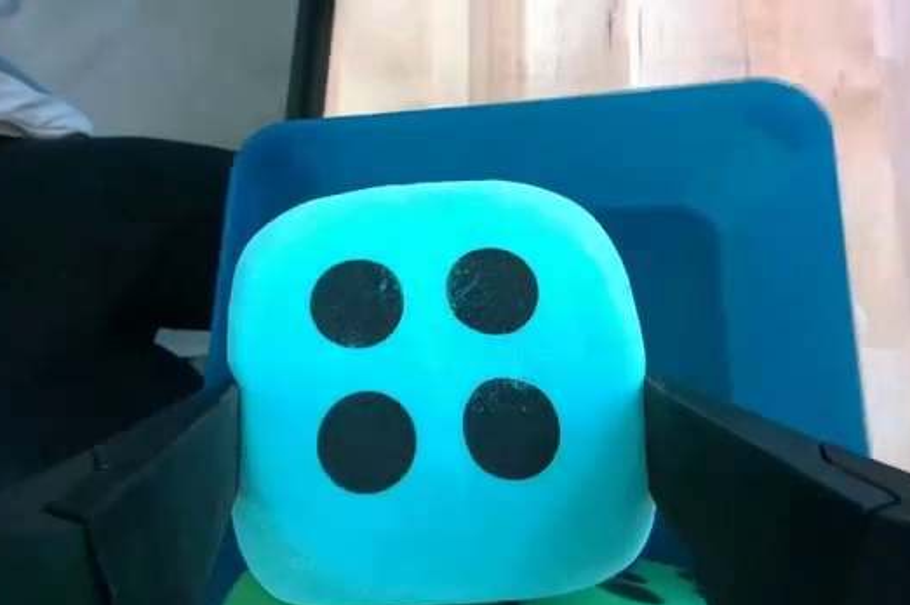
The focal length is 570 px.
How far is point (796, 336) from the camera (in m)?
0.17
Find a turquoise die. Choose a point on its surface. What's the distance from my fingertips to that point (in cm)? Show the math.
Where the fingertips would meet: pixel (451, 406), depth ≈ 10.9 cm
Turquoise die: pixel (437, 345), depth ≈ 10.2 cm
Forward = object depth - fingertip depth = 10.2 - 10.9 = -0.7 cm
Right of the fingertips ≈ -0.3 cm
Down from the fingertips ≈ -1.2 cm
Straight-line distance = √(forward² + right² + down²) = √((-0.7)² + (-0.3)² + (-1.2)²) = 1.4 cm
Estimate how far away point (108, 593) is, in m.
0.06
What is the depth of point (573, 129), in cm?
19.0
